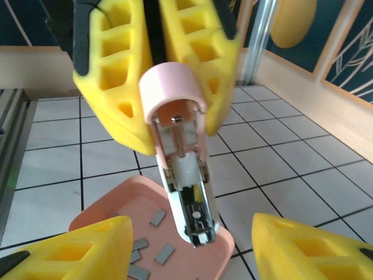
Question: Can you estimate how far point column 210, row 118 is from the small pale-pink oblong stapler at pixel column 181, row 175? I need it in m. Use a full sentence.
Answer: The estimated distance from point column 210, row 118 to the small pale-pink oblong stapler at pixel column 181, row 175 is 0.047 m.

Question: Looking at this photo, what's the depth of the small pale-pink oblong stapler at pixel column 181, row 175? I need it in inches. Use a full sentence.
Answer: The small pale-pink oblong stapler at pixel column 181, row 175 lies at roughly 4.8 in from the camera.

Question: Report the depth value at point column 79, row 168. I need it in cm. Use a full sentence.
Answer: The z-distance from the camera to point column 79, row 168 is 41.3 cm.

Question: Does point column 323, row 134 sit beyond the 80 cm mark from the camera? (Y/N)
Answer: N

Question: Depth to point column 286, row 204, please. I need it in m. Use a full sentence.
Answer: The distance between the lens and point column 286, row 204 is 0.398 m.

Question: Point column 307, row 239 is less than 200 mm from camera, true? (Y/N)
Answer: Y

